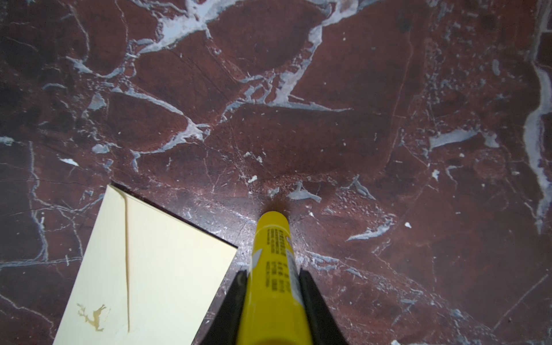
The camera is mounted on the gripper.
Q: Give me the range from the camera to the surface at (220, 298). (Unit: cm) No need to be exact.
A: I'd estimate 16 centimeters.
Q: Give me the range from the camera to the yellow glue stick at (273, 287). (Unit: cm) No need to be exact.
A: I'd estimate 7 centimeters.
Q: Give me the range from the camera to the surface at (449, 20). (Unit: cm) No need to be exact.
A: I'd estimate 13 centimeters.
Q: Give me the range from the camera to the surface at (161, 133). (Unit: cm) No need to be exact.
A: I'd estimate 14 centimeters.
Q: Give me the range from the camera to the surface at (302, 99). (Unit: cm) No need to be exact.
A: I'd estimate 14 centimeters.
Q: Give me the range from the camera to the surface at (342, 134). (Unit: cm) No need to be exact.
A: I'd estimate 14 centimeters.
